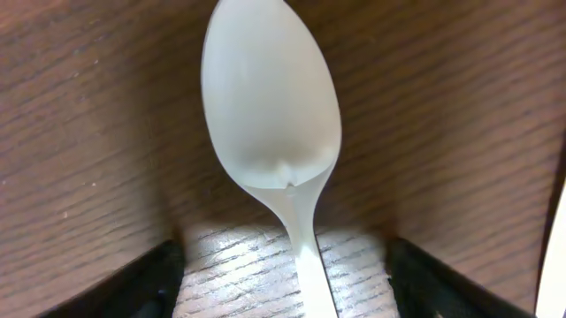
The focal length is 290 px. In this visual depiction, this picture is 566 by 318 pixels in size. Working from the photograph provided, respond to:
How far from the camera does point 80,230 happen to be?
96mm

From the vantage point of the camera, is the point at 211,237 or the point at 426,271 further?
the point at 211,237

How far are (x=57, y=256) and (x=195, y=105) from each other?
0.241 feet

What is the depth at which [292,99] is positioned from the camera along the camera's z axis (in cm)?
8.4

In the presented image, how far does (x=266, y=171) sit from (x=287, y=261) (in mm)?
33

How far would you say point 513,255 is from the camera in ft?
0.32

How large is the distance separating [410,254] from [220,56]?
0.08m

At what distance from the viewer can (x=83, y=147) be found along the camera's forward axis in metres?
0.09

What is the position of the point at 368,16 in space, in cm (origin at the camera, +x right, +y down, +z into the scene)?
(2.4, -3.9, 7.9)

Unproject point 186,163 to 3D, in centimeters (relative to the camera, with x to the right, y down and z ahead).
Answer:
(-2.9, 0.2, 9.0)

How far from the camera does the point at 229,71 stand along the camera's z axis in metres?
0.08

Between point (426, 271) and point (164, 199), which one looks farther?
point (164, 199)

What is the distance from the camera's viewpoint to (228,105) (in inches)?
3.32

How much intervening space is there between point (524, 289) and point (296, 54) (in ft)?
0.37

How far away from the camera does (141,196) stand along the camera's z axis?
0.09 m

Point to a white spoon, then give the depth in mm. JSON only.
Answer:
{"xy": [275, 115], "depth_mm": 85}

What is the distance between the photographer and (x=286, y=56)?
81 millimetres
